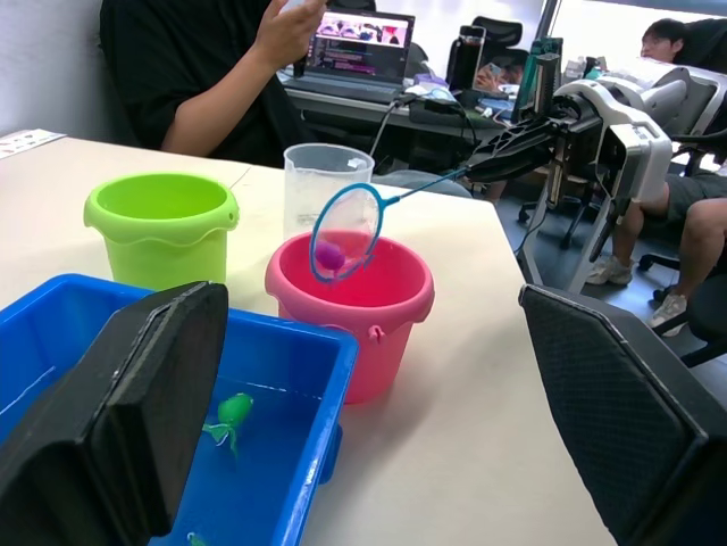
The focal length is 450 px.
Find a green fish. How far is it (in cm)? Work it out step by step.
Location: (233, 410)
Endpoints: (219, 445), (233, 396)
Apparent size = sqrt((233 - 219)**2 + (445 - 396)**2) = 51 px
Physical size ~ 2.9 cm
Distance = focal length * physical size / apparent size = 450 * 2.9 / 51 = 25.6 cm
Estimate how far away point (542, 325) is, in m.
0.092
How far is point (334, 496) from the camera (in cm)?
26.4
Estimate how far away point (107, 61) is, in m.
0.846
